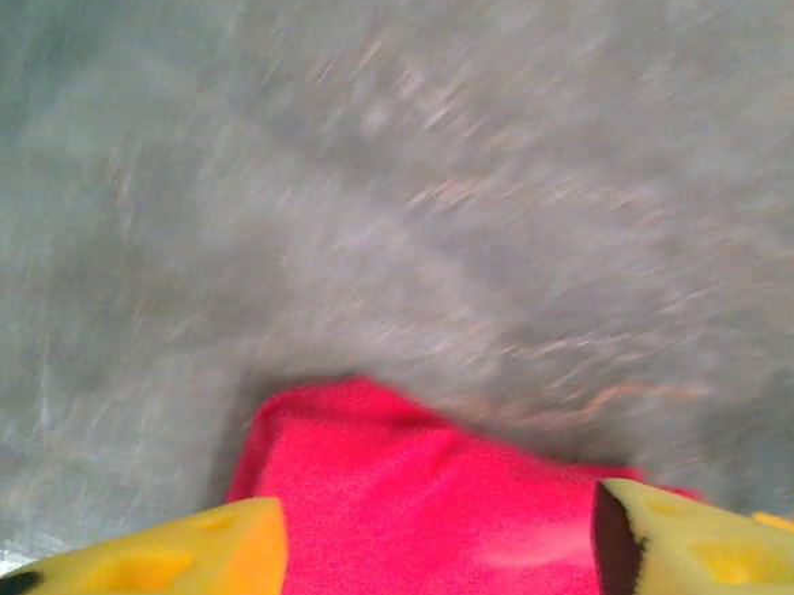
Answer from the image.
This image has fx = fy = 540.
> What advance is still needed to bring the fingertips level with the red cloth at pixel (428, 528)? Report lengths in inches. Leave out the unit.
3.2
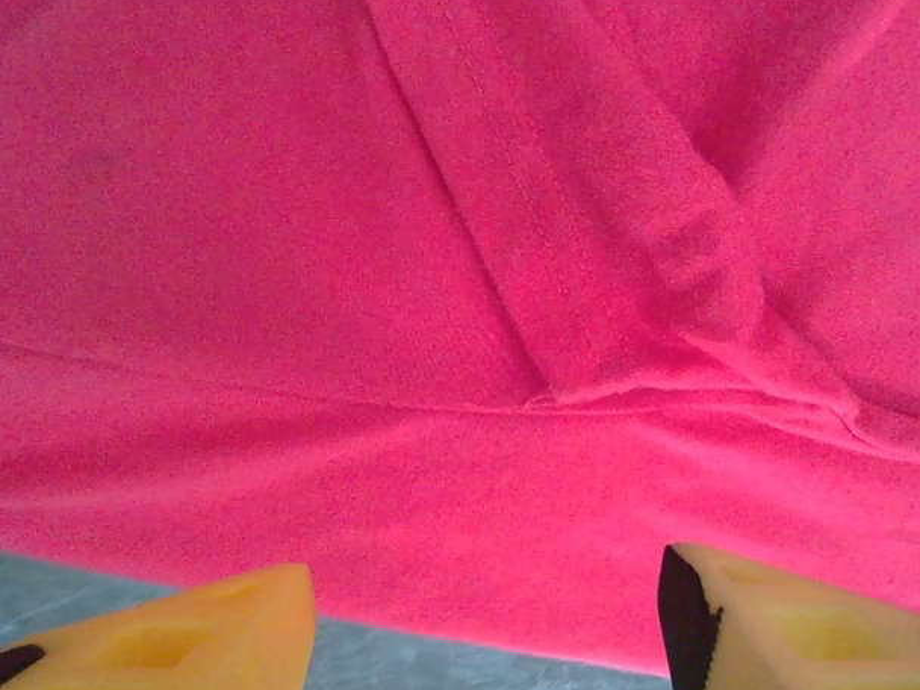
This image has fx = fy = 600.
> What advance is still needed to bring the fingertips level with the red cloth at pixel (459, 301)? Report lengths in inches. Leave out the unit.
2.6
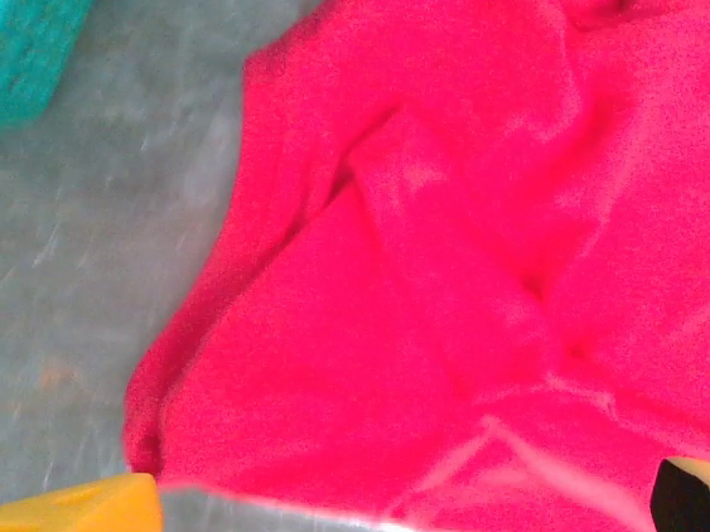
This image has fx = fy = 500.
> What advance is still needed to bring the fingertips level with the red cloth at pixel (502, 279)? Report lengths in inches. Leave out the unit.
6.0
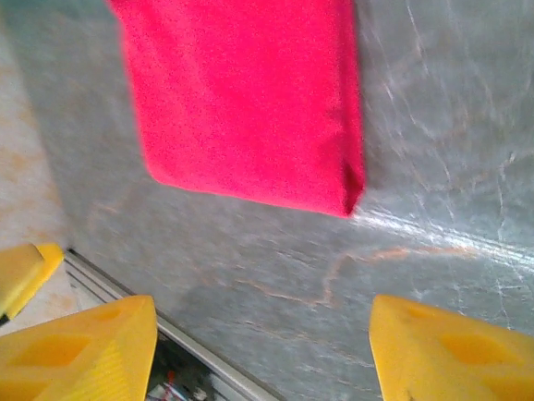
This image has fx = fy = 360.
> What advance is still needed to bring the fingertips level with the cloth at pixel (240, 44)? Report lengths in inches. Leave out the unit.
5.4
